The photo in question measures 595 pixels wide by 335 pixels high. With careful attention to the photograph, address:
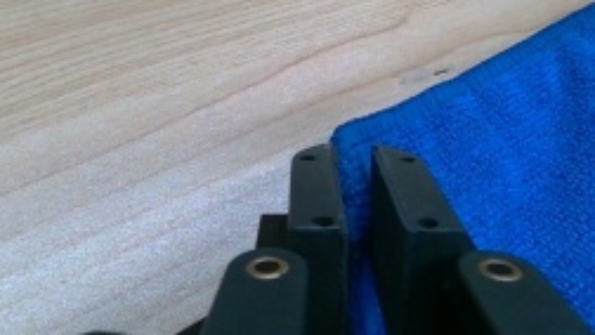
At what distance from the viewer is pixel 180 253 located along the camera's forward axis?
0.104 m

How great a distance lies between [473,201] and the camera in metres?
0.103

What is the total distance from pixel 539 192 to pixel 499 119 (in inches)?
0.87

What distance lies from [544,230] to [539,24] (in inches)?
3.52

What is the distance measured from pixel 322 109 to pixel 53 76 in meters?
0.064

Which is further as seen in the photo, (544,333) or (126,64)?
(126,64)

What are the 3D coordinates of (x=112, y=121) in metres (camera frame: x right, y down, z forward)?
(-0.042, -0.010, 0.116)

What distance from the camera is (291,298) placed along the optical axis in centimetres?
6.3

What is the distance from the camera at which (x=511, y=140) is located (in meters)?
0.118

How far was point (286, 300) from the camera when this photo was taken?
0.063 meters

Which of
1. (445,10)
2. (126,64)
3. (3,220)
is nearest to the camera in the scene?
(3,220)

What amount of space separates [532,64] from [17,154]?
131 mm

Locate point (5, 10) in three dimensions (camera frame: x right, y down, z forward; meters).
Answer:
(-0.072, -0.039, 0.125)

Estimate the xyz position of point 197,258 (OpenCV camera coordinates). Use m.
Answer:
(-0.020, 0.018, 0.104)

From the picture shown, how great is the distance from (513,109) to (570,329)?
78 millimetres

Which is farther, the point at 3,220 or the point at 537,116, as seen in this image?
the point at 537,116

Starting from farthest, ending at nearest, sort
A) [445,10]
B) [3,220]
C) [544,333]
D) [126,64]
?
[445,10]
[126,64]
[3,220]
[544,333]

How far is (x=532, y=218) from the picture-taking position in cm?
10.3

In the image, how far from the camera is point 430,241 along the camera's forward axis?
0.240 feet

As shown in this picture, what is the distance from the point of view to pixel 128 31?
0.130 metres

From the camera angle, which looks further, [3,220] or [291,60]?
[291,60]

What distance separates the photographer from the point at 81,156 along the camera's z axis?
0.361 ft
